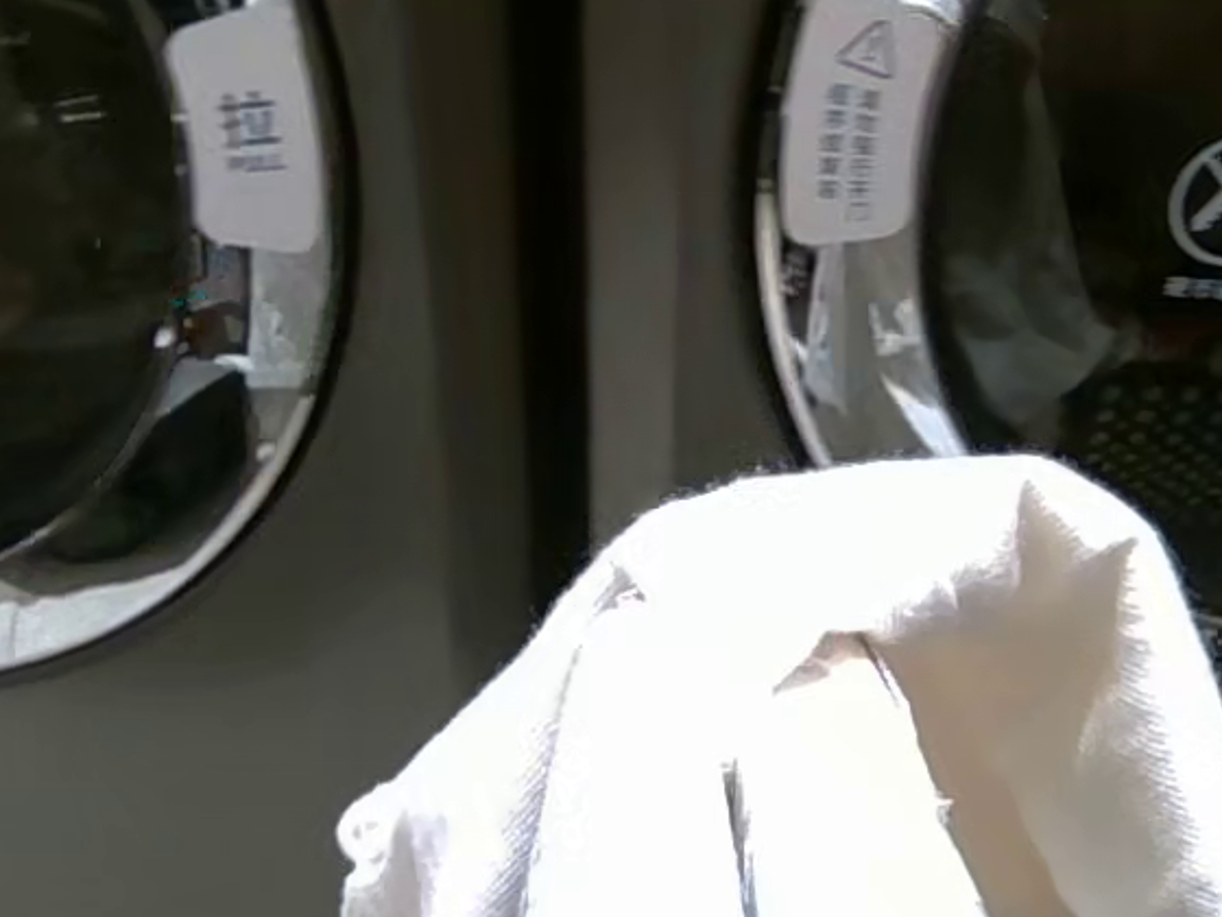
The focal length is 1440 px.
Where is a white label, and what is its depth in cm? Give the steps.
Location: (234, 51)
Endpoints: (228, 15), (270, 249)
Apparent span = sqrt((270 - 228)**2 + (249 - 15)**2) = 238 px
Actual span ~ 9.2 cm
Distance from the camera = focal length * actual span / apparent span = 1440 * 9.2 / 238 = 55.7 cm
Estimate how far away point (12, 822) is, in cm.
82.8
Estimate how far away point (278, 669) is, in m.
0.763
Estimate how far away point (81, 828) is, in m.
0.833
